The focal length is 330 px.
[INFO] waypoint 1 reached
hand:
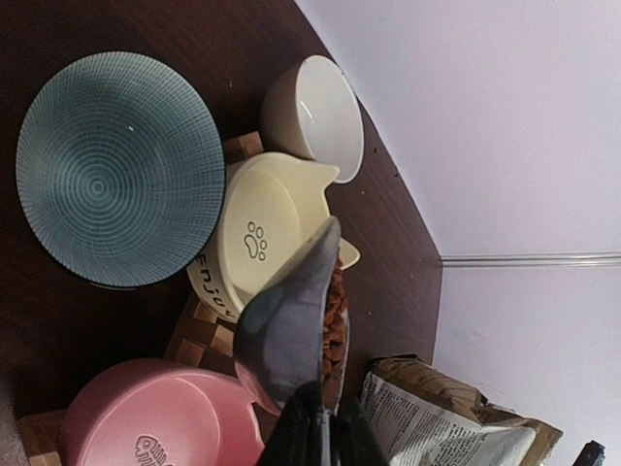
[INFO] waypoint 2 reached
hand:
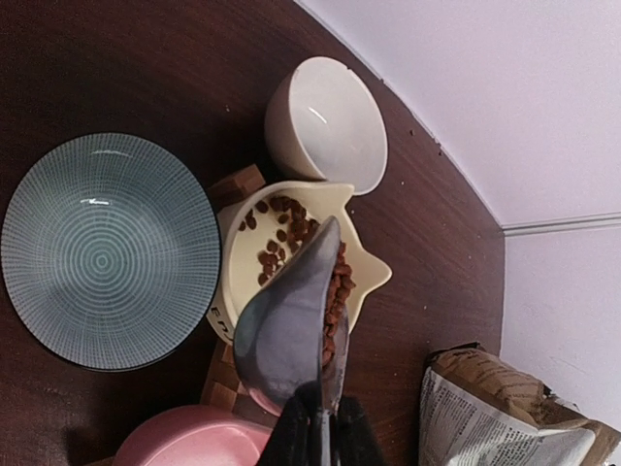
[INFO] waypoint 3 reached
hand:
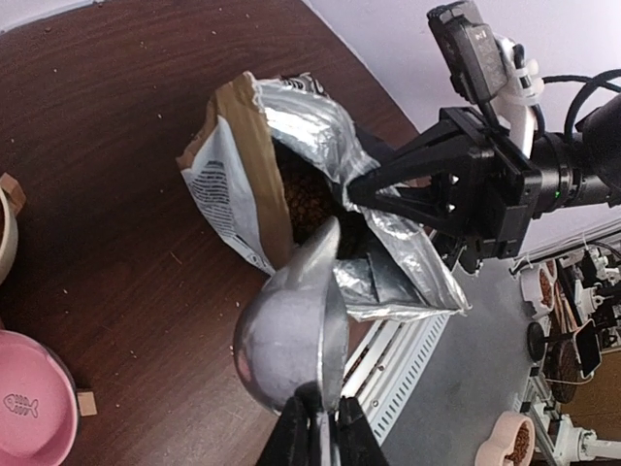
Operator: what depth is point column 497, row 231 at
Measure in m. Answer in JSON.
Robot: {"estimate_m": 0.170}
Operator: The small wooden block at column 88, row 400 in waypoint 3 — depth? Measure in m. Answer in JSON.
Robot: {"estimate_m": 0.210}
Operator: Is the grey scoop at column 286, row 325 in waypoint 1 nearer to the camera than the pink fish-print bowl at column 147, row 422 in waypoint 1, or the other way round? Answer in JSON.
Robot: {"estimate": "grey scoop"}
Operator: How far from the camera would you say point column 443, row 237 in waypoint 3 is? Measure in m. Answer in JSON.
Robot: {"estimate_m": 0.606}
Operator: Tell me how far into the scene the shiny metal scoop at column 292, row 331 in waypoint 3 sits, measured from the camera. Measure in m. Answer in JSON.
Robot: {"estimate_m": 0.095}
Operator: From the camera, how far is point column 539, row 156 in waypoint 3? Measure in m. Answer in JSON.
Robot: {"estimate_m": 0.172}
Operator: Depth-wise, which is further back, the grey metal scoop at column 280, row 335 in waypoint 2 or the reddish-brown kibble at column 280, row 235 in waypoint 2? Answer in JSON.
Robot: {"estimate": "reddish-brown kibble"}
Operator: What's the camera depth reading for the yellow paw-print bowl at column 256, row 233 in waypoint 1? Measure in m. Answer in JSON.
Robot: {"estimate_m": 0.242}
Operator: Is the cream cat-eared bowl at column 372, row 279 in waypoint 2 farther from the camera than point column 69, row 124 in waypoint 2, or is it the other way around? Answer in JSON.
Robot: {"estimate": "cream cat-eared bowl at column 372, row 279 in waypoint 2"}
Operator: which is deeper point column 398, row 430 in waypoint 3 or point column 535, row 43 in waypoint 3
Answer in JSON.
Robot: {"estimate": "point column 535, row 43 in waypoint 3"}
